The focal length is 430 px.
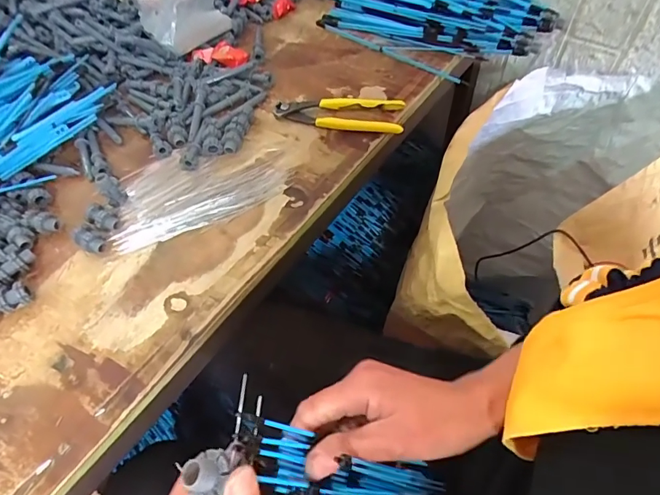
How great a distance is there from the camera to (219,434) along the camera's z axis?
875 millimetres

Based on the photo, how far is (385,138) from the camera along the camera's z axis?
1.773 ft

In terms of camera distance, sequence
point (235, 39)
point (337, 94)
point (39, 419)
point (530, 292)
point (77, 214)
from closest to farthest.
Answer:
1. point (39, 419)
2. point (77, 214)
3. point (337, 94)
4. point (235, 39)
5. point (530, 292)

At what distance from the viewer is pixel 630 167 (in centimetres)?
68.6

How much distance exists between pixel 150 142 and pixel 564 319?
512 mm

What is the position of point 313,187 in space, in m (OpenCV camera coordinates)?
(-0.019, -0.069, 0.501)

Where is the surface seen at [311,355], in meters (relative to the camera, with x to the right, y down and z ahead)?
(-0.021, 0.121, 0.486)

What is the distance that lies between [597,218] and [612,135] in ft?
0.656

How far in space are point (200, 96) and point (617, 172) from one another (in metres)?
0.663

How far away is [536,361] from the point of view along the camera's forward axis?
261 millimetres

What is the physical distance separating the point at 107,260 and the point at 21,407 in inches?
6.08

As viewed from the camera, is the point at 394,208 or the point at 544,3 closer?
the point at 544,3

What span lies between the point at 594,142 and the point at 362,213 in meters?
0.432

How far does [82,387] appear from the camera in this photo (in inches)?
15.14

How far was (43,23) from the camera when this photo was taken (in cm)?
64.0

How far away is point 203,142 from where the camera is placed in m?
0.528

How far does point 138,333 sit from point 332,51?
481 millimetres

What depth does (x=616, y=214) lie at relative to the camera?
590 mm

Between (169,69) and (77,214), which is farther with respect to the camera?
(169,69)

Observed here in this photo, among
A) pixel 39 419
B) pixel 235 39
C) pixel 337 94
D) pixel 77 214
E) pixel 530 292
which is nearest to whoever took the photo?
pixel 39 419

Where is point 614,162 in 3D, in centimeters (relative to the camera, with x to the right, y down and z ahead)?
(47.0, -14.1, 71.6)

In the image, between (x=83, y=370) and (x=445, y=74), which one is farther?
(x=445, y=74)

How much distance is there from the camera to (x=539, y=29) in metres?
0.630
